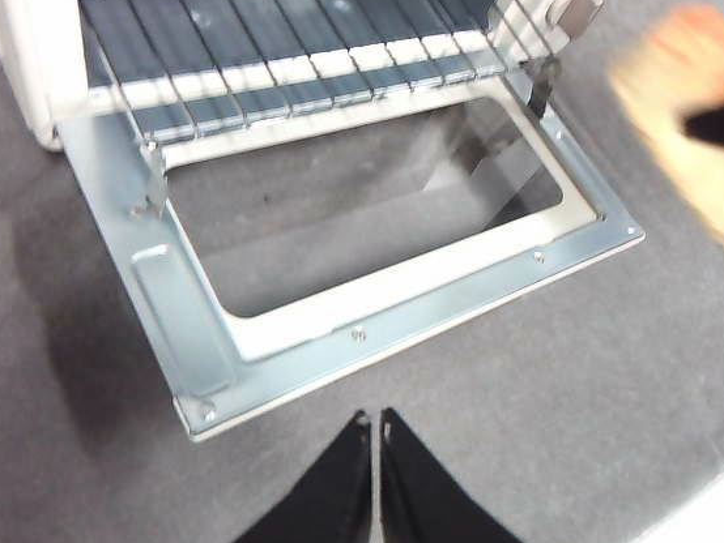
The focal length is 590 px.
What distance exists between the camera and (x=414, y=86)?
377mm

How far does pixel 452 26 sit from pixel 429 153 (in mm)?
83

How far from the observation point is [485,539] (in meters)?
0.073

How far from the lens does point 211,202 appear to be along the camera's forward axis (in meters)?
0.329

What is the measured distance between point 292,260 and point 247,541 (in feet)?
0.846

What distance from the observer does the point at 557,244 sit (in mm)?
345

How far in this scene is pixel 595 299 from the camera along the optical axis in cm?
38.4

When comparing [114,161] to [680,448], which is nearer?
[114,161]

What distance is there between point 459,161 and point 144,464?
0.268m

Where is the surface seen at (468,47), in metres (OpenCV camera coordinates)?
(0.071, -0.149, 0.398)

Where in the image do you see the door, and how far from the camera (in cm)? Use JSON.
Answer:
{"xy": [380, 325], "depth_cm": 28.1}

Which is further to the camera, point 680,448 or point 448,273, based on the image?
point 680,448

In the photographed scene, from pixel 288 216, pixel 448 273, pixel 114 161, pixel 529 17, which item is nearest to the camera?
pixel 114 161

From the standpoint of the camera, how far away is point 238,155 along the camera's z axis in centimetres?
34.9

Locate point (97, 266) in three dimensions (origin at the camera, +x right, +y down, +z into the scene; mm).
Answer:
(-129, -2, 294)

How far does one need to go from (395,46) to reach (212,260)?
0.557 feet

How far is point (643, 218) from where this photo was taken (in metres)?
0.436

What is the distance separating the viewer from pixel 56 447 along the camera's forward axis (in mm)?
252

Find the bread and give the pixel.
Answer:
(685, 162)
